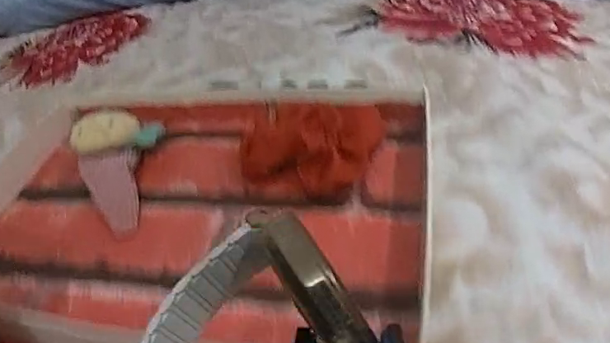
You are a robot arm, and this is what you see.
Input: If the picture were flipped upside down, would the orange scrunchie be below the watch? Format: JSON
Output: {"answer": "yes"}
Input: If your eyes travel up the frame, which of the orange scrunchie or the watch is the final one they meet? Format: JSON
Output: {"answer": "the orange scrunchie"}
Input: If this were one lens of a stereo pair, which would show the larger disparity between left and right images: the watch or the orange scrunchie? Format: JSON
Output: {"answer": "the watch"}
